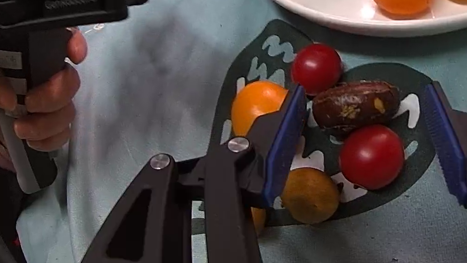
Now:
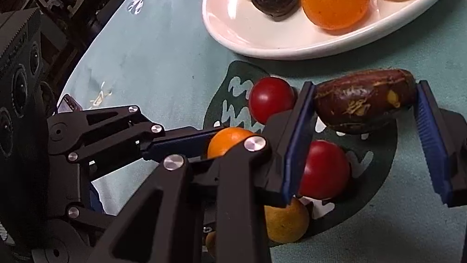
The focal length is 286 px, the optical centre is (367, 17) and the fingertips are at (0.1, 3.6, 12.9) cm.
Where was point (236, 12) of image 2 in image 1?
out of view
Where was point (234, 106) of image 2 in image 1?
[267, 66]
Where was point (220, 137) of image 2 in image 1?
[250, 92]
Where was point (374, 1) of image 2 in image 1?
out of view
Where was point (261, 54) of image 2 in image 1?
[317, 16]
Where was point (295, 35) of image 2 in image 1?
[348, 9]
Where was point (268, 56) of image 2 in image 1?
[324, 21]
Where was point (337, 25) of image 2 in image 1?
[399, 10]
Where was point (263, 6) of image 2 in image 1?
out of view
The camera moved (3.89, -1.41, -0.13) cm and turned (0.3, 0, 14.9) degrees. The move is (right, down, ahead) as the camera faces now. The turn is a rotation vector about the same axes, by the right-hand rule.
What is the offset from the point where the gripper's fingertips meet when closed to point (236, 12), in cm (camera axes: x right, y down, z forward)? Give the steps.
Same point in image 1: out of view, so can't triangulate
Depth ~ 24.3 cm
Right of the camera ~ -12.0 cm
Down from the camera ~ -0.4 cm
Offset = (right, down, depth) - fingertips = (-12.0, -0.4, 24.3) - (0.1, 3.6, 12.9) = (-12.1, -4.0, 11.4) cm
Between the fingers? no
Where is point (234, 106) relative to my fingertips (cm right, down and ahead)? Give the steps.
Same point in image 1: (267, 66)
Lens distortion: too large to triangulate
Depth ~ 18.0 cm
Right of the camera ~ -9.4 cm
Down from the camera ~ 6.3 cm
Offset = (right, down, depth) - fingertips = (-9.4, 6.3, 18.0) - (0.1, 3.6, 12.9) = (-9.5, 2.7, 5.1) cm
Between the fingers? no
